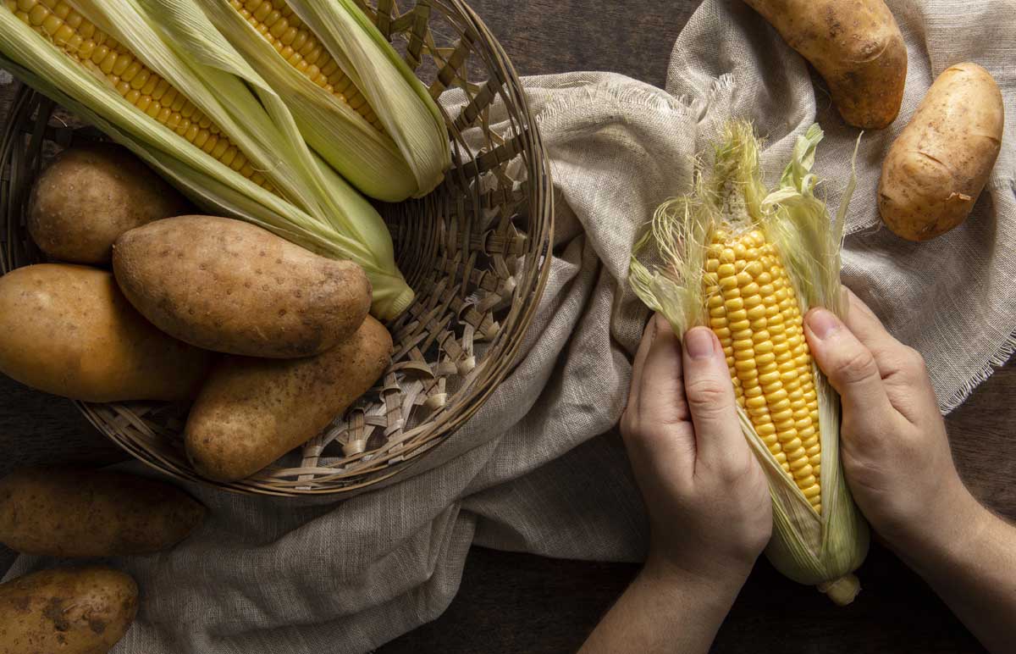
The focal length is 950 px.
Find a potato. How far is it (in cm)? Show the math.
Position in the image: (239, 287)
Edge pixels: (113, 258), (362, 315)
Size in the image = sqrt((362 - 113)^2 + (315 - 258)^2) = 255 px
Actual size: about 11.7 cm
Distance = focal length * actual size / size in the image = 950 * 11.7 / 255 = 43.6 cm
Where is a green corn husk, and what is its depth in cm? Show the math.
Position in the image: (812, 285)
Edge pixels: (726, 130), (836, 602)
Size in the image = sqrt((836 - 726)^2 + (602 - 130)^2) = 485 px
Actual size: about 25.2 cm
Distance = focal length * actual size / size in the image = 950 * 25.2 / 485 = 49.4 cm
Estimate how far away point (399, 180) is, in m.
0.506
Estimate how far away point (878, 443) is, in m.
0.477
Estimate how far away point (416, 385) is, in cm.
50.4
